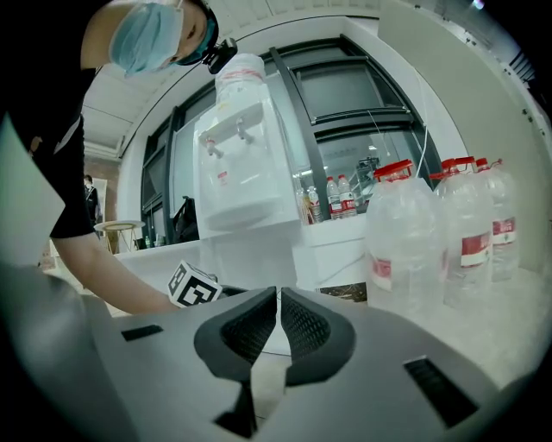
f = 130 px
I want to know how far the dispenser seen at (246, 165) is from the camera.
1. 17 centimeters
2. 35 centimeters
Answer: 2.
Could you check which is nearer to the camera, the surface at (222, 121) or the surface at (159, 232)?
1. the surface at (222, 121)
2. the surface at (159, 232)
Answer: 1.
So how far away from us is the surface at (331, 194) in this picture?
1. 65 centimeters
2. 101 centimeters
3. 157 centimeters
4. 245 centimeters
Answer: 1.
